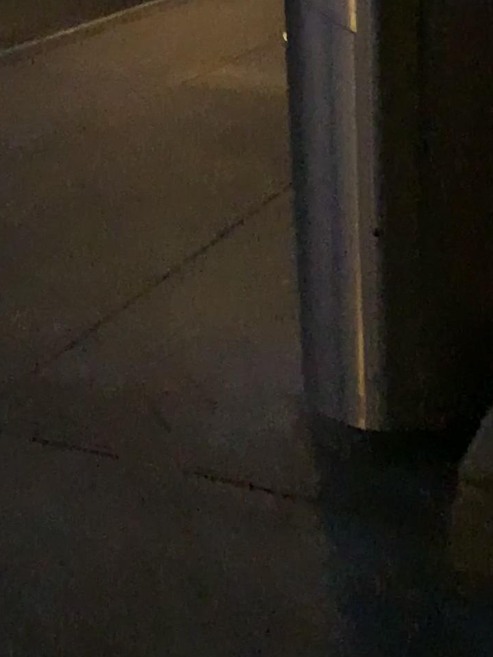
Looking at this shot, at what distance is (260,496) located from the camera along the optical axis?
8.24ft

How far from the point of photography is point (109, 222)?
412 cm

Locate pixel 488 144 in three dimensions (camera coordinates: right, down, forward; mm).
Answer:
(520, -396, 2342)

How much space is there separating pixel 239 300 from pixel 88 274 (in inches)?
22.4

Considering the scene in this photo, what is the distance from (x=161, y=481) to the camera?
2593 mm

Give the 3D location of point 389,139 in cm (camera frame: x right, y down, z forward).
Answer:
(30, -39, 226)

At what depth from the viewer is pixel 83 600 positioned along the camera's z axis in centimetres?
223

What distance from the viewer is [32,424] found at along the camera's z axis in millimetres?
2864

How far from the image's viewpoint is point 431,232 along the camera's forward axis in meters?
2.39

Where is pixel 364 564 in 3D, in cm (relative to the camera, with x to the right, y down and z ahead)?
(24, 48, 228)

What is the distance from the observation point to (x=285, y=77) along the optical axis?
235 cm

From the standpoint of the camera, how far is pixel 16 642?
2.14 metres

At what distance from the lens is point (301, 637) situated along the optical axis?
2.10 m
